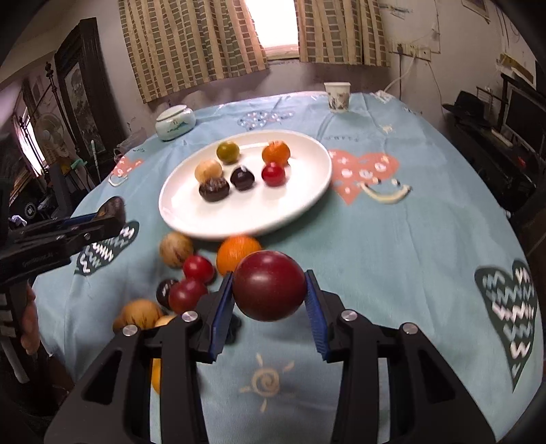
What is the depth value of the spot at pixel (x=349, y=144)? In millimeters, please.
352 mm
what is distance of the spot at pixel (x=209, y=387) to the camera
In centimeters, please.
13.0 cm
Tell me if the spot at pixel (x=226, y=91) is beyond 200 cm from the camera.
No
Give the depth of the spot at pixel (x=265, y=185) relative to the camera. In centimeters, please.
29.8 cm
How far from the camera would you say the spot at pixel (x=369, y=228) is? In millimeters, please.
218 mm
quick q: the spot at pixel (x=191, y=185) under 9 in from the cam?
No
